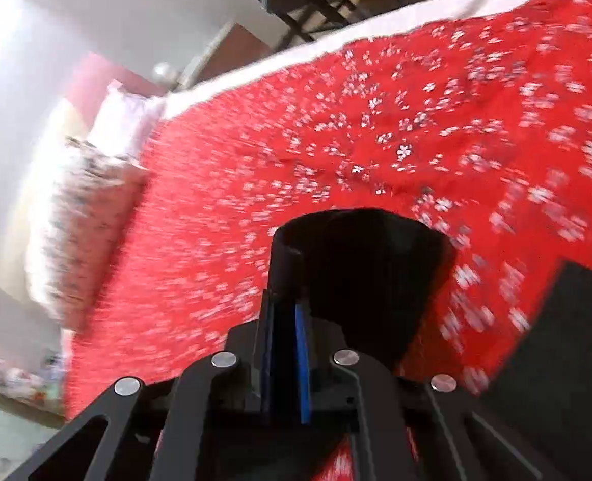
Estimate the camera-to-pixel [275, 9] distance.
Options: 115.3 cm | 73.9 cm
115.3 cm
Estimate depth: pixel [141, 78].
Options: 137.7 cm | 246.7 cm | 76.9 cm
137.7 cm
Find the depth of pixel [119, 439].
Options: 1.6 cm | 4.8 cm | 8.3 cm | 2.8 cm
4.8 cm
